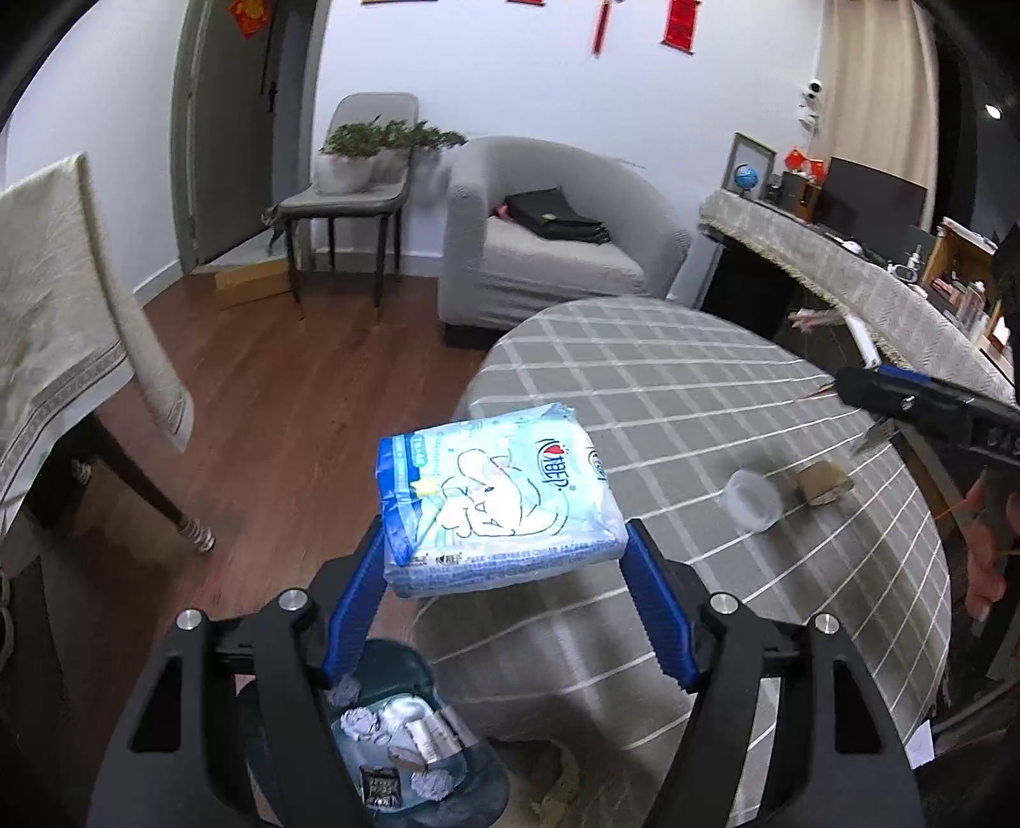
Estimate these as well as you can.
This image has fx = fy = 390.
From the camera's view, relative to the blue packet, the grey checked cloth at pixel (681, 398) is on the right.
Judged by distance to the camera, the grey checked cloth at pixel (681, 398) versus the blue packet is farther.
